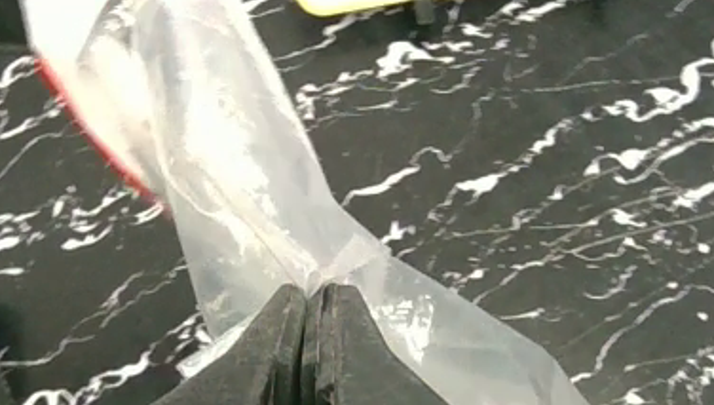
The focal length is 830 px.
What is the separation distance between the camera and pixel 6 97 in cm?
63.8

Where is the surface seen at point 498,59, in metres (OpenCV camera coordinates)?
(0.108, -0.109, 0.630)

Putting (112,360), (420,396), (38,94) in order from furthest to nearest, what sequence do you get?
(38,94), (112,360), (420,396)

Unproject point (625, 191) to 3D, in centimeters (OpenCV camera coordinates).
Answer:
(18.7, -0.8, 57.3)

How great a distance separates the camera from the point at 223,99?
0.174 meters

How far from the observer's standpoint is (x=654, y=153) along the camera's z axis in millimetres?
586

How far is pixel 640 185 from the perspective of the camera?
574 millimetres

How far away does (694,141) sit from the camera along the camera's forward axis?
588 mm

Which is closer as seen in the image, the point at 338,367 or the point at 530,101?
the point at 338,367

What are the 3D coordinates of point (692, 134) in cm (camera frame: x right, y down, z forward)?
(24.1, -4.9, 59.2)

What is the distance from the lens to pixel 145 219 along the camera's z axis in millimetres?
580

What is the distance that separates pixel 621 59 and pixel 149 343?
401mm

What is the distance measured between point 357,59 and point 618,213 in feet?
0.739

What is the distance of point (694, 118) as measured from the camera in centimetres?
59.7

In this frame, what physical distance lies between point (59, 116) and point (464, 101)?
307 millimetres

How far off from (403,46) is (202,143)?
48.8 cm

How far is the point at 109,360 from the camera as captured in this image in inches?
21.08

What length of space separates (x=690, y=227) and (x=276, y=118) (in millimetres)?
454

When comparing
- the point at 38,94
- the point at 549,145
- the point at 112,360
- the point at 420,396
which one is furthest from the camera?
the point at 38,94

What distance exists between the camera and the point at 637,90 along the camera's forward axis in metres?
0.611

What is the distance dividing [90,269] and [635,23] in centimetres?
44.7

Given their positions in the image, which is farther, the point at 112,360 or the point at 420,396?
the point at 112,360
